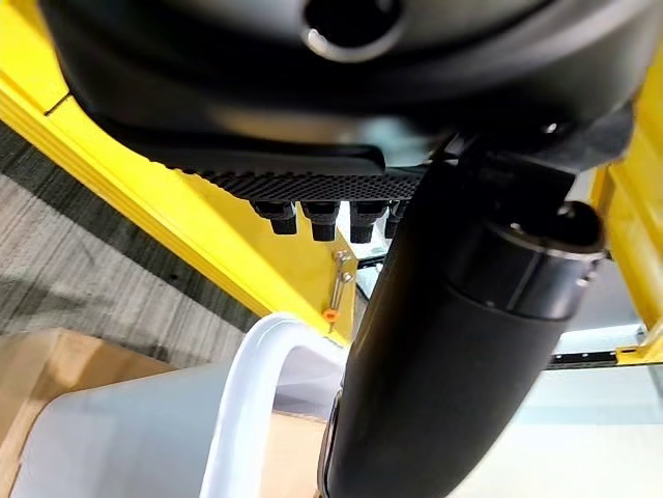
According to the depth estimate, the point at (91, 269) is 56.4 cm from the camera.
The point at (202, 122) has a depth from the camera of 5.7 cm.
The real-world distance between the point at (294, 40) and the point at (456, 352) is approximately 5.9 cm.
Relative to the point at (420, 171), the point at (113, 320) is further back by 50.6 cm.
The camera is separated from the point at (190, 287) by 73.2 cm.
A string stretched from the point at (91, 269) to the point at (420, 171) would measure 68.1 cm.
